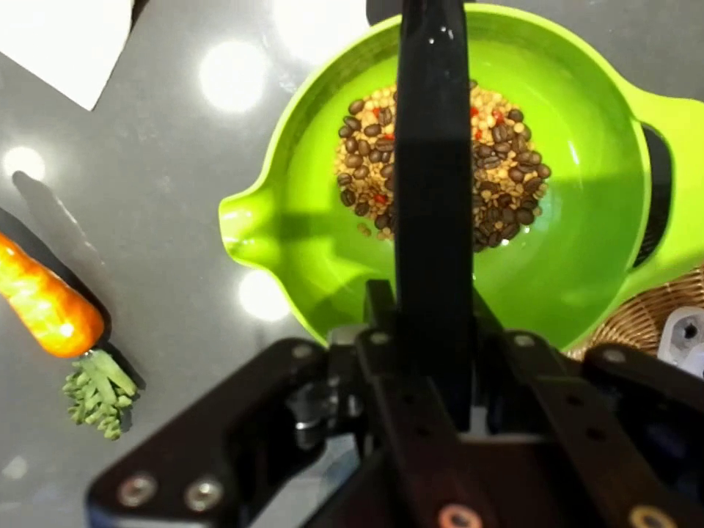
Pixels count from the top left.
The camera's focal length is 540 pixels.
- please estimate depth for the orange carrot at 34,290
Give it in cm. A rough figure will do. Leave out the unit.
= 33
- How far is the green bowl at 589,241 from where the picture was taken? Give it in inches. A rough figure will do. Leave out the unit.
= 12
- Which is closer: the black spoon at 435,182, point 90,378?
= black spoon at 435,182
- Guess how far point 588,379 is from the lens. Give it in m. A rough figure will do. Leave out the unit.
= 0.12
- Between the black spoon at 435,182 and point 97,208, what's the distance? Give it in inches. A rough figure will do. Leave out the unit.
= 12
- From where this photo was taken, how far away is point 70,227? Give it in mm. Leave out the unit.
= 366
